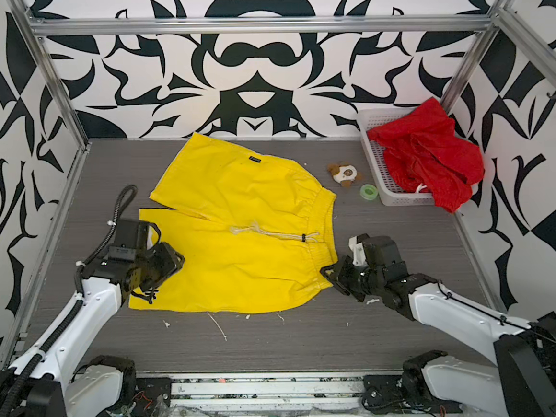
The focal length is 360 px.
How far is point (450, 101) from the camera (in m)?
1.141
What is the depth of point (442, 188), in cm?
91.6
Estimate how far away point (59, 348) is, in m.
0.460
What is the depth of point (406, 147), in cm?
113.3
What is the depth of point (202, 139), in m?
1.249
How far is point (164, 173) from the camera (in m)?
1.147
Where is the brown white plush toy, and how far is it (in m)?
(344, 175), 1.109 m
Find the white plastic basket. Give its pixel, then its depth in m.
(371, 118), 1.199 m
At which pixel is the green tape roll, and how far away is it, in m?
(369, 191), 1.098 m
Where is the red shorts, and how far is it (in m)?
(422, 147), 1.068 m
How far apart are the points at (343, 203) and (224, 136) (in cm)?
48.2
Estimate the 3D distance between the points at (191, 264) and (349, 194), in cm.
50.8
